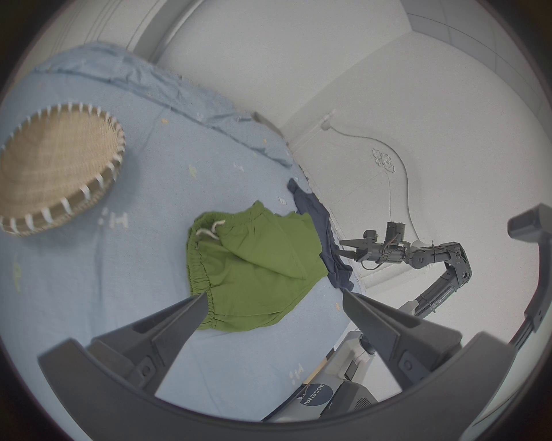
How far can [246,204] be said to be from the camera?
17.34 inches

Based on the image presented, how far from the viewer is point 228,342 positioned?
0.653 ft

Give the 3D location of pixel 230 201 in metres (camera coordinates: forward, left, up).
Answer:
(0.395, 0.123, 0.053)

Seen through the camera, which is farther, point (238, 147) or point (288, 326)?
point (238, 147)

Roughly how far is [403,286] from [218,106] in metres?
1.373

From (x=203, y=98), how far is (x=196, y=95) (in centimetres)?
3.7

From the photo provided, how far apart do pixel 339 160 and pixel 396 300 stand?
1.033 meters

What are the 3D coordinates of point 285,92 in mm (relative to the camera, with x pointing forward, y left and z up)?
(1331, -110, 1411)

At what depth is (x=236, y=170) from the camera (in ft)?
1.661

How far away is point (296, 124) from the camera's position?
1.525 m

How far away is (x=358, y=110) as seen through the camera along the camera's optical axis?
99.6 centimetres

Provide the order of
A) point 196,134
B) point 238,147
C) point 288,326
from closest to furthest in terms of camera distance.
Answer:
1. point 288,326
2. point 196,134
3. point 238,147

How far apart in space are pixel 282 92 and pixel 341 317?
196.9 centimetres

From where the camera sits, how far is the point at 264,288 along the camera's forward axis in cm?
30.2

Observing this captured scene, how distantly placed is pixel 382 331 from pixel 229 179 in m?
0.475

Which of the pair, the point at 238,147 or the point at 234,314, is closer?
the point at 234,314

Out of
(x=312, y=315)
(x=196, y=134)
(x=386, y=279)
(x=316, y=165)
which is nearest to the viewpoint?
(x=312, y=315)

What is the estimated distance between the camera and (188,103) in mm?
446

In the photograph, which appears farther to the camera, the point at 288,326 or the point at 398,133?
the point at 398,133

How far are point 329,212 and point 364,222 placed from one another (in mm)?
260

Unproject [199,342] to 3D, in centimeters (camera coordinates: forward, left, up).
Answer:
(16.9, 11.4, -18.2)

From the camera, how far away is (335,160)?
3.526 ft

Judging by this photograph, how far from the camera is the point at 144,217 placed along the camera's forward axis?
0.679ft
